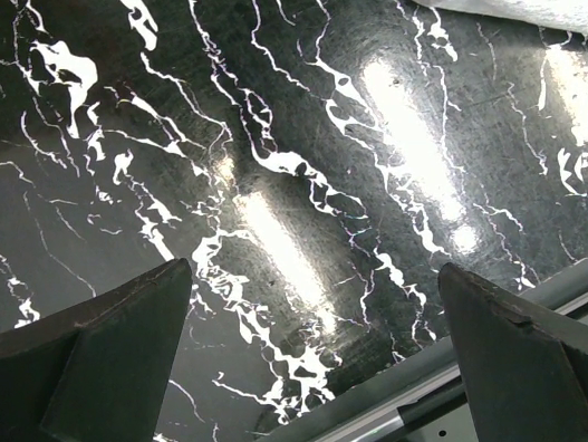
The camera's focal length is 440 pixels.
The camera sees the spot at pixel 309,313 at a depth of 31.5 centimetres.
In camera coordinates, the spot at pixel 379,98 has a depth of 27.6 centimetres.
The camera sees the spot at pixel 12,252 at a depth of 30.0 centimetres.
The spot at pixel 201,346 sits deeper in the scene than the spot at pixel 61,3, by 6.1 centimetres.
